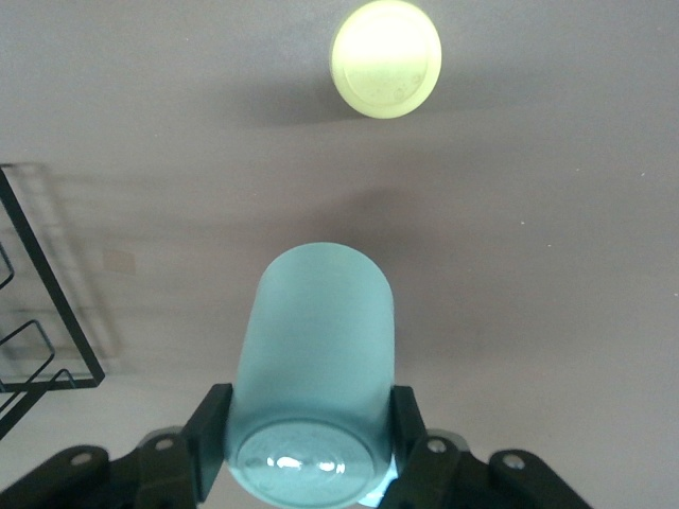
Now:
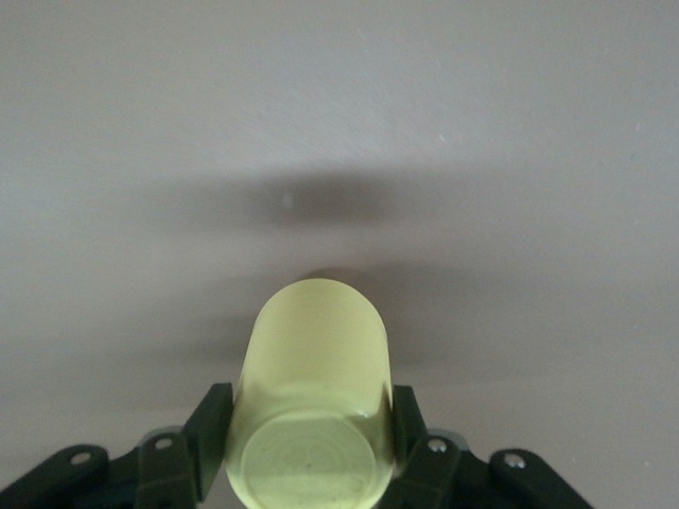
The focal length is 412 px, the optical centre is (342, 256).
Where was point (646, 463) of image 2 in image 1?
[641, 173]
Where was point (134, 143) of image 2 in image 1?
out of view
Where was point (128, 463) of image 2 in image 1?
on the gripper
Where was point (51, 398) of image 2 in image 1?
[131, 104]
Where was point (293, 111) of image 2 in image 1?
out of view
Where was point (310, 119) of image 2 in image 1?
out of view
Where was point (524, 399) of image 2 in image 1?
[538, 107]
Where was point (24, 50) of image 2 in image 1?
out of view
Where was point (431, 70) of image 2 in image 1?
out of view
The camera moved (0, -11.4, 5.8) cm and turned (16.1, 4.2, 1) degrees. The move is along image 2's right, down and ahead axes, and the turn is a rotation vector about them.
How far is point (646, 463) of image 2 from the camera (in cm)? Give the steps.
Same point in image 1: (641, 173)
Lens distortion: small
Corrected for the turn = (641, 173) rotated by (-16.1, -4.2, -1) degrees = (592, 287)
Disparity in y = 287 − 463 = -176 px
Pixels from centre = 287 − 256 = 31 px
Depth = (focal length × move down − pixels from centre × move ahead) ÷ disparity = (412 × (-11.4) − 31 × 5.8) ÷ (-176) = (-4696.8 − 179.8) ÷ (-176) = -4876.6 ÷ (-176) = 27.7 cm
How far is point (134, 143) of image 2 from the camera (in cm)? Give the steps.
Same point in image 1: out of view, so can't triangulate
Estimated depth ≈ 22.9 cm
